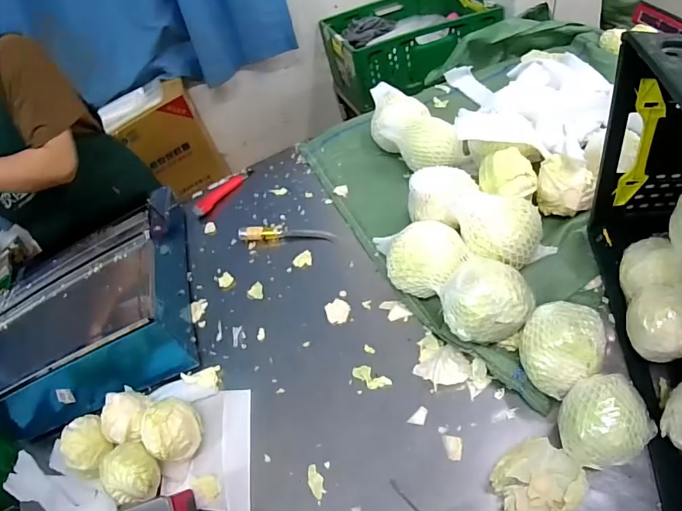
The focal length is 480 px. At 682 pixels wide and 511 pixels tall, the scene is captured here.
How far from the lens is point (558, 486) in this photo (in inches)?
20.12

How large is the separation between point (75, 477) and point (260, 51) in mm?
1443

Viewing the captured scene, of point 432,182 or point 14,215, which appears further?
point 14,215

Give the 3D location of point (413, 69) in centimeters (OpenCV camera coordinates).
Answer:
(23.3, -66.1, 159.1)

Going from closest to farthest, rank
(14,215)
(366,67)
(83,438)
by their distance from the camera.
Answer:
(83,438), (14,215), (366,67)

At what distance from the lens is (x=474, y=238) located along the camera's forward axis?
0.71 metres

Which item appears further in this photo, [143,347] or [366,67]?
[366,67]

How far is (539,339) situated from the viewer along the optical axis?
56.0 cm

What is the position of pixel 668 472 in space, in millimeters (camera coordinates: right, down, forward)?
(423, 291, 475)

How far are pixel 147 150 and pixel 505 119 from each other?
3.968ft

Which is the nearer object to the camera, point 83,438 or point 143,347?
point 83,438

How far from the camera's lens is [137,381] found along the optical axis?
0.77 meters

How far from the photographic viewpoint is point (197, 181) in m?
1.69

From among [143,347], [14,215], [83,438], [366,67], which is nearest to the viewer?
[83,438]

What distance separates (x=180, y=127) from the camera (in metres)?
1.54

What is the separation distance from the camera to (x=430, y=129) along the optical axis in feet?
2.89

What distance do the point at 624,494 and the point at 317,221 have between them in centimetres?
70.7

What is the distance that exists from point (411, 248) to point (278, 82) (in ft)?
4.35

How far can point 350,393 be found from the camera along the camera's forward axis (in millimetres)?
690

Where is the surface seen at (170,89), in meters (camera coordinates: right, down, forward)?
(-0.610, -0.566, 1.513)

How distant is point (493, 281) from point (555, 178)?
0.817ft

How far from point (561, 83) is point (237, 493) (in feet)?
3.18

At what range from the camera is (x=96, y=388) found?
2.567 ft
